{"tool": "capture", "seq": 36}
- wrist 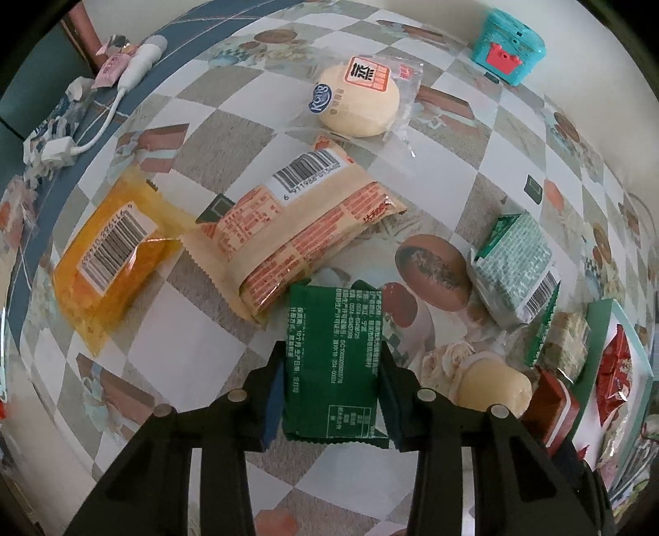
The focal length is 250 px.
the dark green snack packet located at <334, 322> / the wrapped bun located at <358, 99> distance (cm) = 11.9
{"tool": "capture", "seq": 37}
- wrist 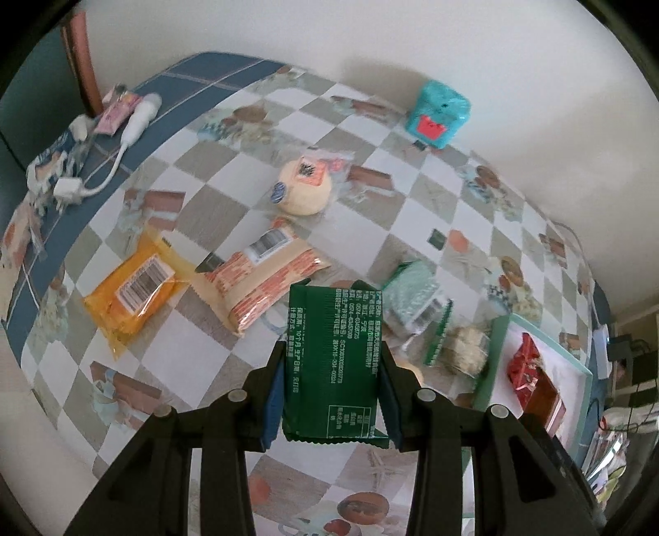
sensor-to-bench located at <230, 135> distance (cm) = 27.2
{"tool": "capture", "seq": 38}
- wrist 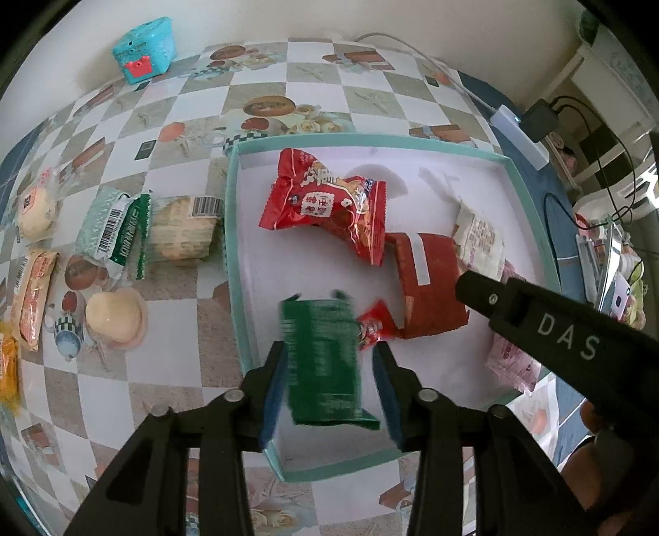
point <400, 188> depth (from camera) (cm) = 20.4
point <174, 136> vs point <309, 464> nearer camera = point <309, 464>
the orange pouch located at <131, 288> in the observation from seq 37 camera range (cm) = 15.4
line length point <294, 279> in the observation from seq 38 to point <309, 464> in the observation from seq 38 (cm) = 13.2
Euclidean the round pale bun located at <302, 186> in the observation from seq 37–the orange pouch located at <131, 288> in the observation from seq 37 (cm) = 16.9
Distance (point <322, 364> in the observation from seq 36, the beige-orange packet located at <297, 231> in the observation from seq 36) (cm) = 5.7
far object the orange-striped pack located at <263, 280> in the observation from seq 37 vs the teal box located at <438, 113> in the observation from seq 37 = teal box
